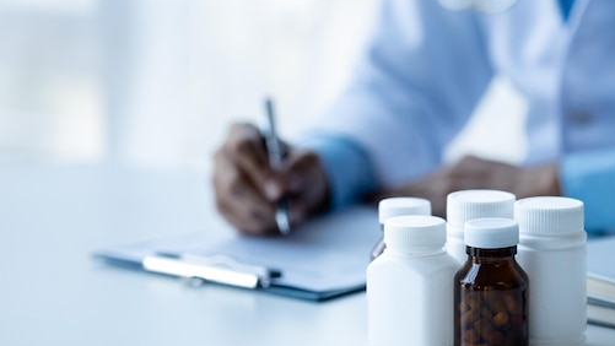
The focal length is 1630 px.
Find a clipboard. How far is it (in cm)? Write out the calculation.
Position in the image: (266, 255)
Edge pixels: (92, 255), (370, 253)
Apparent size = √((370 − 92)² + (255 − 253)²) = 278 px
Real size ≈ 21.8 cm
Distance from the camera = focal length × real size ÷ apparent size = 1630 × 21.8 ÷ 278 = 127.8 cm
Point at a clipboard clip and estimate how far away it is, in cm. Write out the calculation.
Position in the image: (211, 269)
Edge pixels: (141, 260), (278, 277)
Apparent size = √((278 − 141)² + (277 − 260)²) = 138 px
Real size ≈ 10.4 cm
Distance from the camera = focal length × real size ÷ apparent size = 1630 × 10.4 ÷ 138 = 122.8 cm
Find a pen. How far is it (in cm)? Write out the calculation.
Position in the image: (276, 166)
Edge pixels: (268, 97), (285, 234)
Apparent size = √((285 − 268)² + (234 − 97)²) = 138 px
Real size ≈ 12.1 cm
Distance from the camera = focal length × real size ÷ apparent size = 1630 × 12.1 ÷ 138 = 142.9 cm
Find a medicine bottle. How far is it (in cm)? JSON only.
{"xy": [554, 271], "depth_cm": 101.7}
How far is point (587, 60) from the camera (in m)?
1.49
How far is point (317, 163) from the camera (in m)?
1.47
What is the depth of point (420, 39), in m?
1.67
